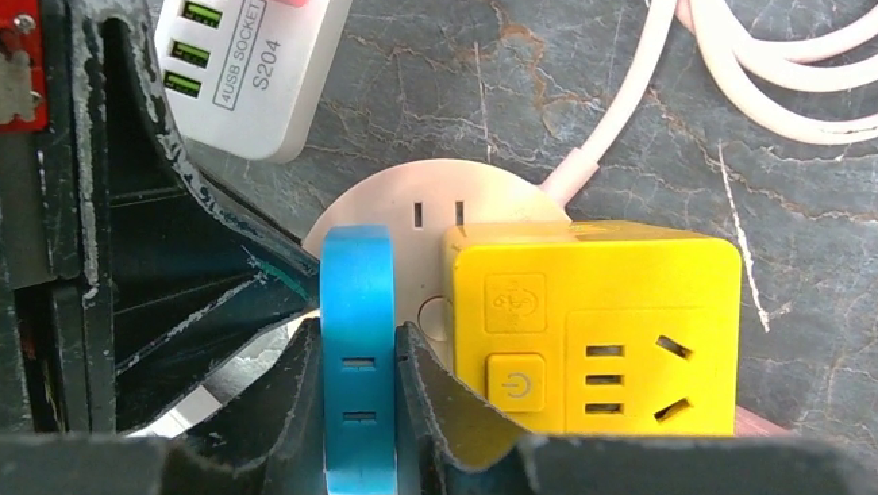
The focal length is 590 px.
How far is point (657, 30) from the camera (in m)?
0.191
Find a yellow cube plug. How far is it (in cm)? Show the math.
Position in the image: (596, 304)
Opposite edges: (451, 328), (738, 328)
Size in the image = 738 - 451 = 287 px
Actual size: about 6.0 cm
Distance = focal length * actual size / size in the image = 590 * 6.0 / 287 = 12.3 cm
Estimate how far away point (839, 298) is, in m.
0.201
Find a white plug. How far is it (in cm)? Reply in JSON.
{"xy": [246, 48], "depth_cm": 17.7}
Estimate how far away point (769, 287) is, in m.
0.203
